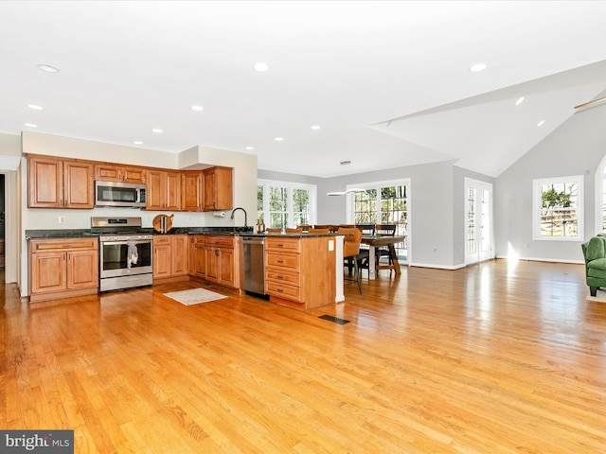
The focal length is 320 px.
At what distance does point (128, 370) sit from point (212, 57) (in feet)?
8.03

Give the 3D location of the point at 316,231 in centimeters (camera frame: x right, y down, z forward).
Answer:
(22, 7, 507)

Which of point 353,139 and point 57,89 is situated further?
point 353,139

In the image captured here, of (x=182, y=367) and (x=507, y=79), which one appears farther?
(x=507, y=79)

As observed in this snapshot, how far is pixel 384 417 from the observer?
5.70ft

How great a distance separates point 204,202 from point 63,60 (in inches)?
145

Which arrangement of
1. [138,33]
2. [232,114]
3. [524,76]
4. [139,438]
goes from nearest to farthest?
[139,438] < [138,33] < [524,76] < [232,114]

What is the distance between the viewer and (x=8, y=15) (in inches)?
79.7

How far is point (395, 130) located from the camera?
204 inches

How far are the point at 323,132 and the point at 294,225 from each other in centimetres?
459

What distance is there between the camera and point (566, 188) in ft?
26.8

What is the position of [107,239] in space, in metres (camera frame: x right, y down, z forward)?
(-2.95, 0.19, 4.88)

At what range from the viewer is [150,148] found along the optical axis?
18.5 feet

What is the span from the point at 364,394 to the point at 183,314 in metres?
2.49

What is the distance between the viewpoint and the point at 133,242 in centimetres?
512

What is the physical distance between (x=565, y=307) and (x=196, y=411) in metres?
4.31

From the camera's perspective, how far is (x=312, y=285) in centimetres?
391

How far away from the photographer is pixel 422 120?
198 inches

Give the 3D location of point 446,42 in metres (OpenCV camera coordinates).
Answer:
(1.05, -1.36, 2.38)

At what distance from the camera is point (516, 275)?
6.32 metres

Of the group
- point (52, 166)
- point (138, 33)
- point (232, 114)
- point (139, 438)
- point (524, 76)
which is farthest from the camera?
point (52, 166)

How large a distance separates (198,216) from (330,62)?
4.66 m

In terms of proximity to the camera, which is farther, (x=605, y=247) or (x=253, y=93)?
(x=605, y=247)
